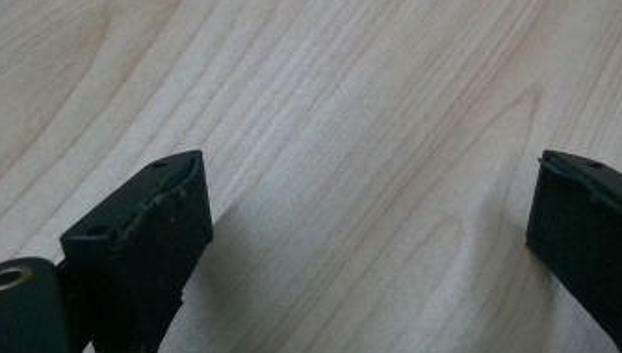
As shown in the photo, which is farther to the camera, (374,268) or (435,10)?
(435,10)

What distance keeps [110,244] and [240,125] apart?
0.194 ft

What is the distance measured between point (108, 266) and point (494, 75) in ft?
0.366

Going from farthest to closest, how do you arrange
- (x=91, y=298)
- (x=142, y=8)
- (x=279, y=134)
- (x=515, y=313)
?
(x=142, y=8) > (x=279, y=134) > (x=515, y=313) > (x=91, y=298)

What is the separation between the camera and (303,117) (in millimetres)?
116

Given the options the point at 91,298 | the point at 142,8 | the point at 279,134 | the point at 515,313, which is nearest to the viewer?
the point at 91,298

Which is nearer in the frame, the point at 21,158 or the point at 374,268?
the point at 374,268

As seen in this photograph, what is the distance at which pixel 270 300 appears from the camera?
95 mm

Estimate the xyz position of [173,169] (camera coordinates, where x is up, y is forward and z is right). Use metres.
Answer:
(0.001, 0.086, -0.028)

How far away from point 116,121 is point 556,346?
0.128 meters

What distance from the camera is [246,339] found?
92 mm

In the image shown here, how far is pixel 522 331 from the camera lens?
87 mm

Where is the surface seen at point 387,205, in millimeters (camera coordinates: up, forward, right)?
(-7, 103, 20)

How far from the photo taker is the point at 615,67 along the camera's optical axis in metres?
0.117

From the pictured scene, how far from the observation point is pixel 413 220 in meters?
0.101

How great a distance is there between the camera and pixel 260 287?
0.096 meters

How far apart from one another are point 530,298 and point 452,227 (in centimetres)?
2.4

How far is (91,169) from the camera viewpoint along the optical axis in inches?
4.46

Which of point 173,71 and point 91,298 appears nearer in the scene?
point 91,298

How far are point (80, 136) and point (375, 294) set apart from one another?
92mm

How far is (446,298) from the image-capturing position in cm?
9.2

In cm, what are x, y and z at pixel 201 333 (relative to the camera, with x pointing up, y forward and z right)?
(-3.6, 9.3, -2.5)
